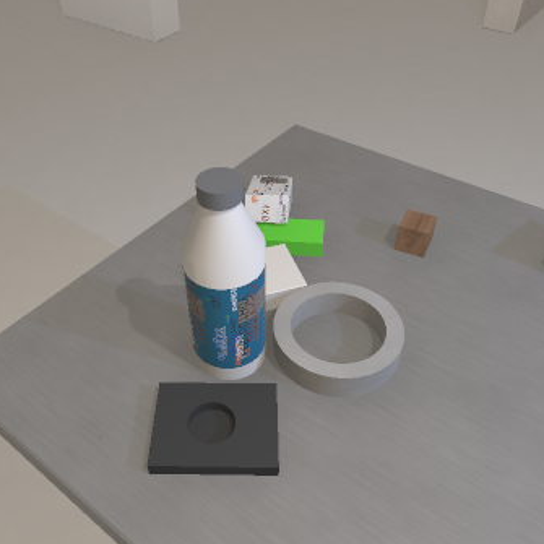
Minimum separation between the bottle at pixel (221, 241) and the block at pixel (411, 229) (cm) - 17.3 cm
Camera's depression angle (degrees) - 42 degrees
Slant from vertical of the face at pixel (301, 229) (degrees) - 90 degrees
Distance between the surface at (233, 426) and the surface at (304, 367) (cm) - 6.9 cm
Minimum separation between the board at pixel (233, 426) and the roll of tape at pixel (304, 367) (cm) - 1.6 cm
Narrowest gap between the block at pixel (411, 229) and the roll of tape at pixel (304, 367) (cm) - 8.8 cm
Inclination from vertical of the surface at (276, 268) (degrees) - 90 degrees
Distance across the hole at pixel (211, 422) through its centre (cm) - 3.5 cm
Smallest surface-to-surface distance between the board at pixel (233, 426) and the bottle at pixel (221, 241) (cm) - 1.1 cm
